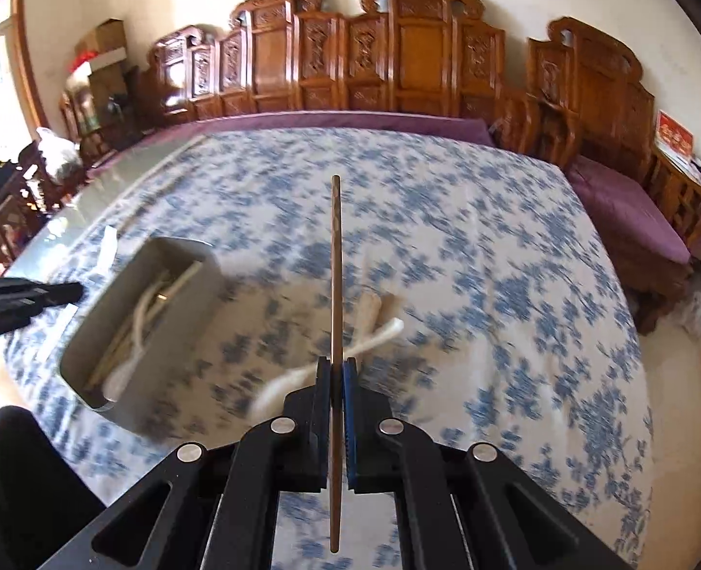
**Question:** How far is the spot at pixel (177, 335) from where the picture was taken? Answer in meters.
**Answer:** Around 0.243 meters

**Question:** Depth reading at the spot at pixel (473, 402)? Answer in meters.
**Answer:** Around 0.221 meters

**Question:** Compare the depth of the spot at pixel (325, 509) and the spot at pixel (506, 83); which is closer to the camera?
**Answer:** The spot at pixel (325, 509)

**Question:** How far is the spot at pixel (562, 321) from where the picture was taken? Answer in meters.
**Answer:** Around 0.267 meters

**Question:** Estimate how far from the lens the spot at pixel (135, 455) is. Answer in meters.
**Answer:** Around 0.185 meters

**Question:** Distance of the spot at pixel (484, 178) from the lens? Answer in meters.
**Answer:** Around 0.474 meters

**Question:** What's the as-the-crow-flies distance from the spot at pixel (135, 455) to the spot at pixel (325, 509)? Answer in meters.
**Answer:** Around 0.178 meters

